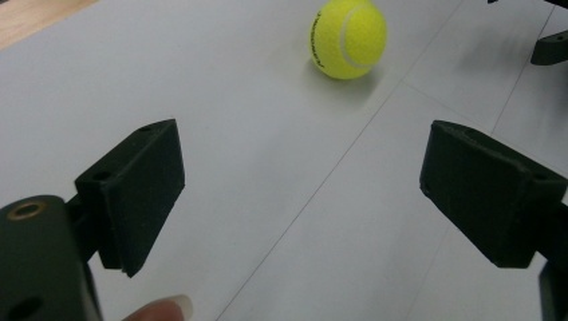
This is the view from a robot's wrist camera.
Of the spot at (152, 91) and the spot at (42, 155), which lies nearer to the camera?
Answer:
The spot at (42, 155)
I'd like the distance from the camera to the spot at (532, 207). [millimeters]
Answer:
Roughly 66mm
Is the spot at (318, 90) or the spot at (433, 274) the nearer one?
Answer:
The spot at (433, 274)
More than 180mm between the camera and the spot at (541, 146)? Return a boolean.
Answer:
True
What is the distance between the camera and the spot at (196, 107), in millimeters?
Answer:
Roughly 244mm
